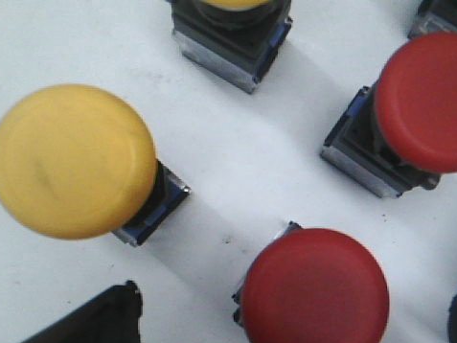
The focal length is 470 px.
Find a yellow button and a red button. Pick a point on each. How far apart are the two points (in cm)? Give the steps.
Yellow button: pixel (74, 157), depth ≈ 11.3 cm
Red button: pixel (314, 292), depth ≈ 11.9 cm
Gap in the image plane ≈ 6.7 cm
Depth gap = 11.9 − 11.3 = 0.6 cm
Total distance = √(gap in the image plane² + depth gap²) = √(6.7² + 0.6²) = 6.7 cm
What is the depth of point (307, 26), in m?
0.199
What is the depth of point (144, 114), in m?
0.187
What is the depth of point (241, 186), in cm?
19.1
